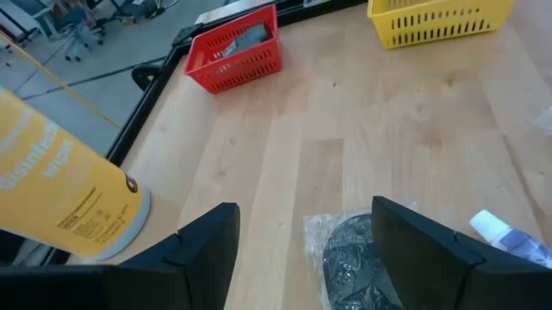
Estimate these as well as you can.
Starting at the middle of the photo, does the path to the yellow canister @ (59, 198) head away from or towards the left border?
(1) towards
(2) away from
1

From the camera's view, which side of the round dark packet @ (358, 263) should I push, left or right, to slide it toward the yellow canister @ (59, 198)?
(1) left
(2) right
2

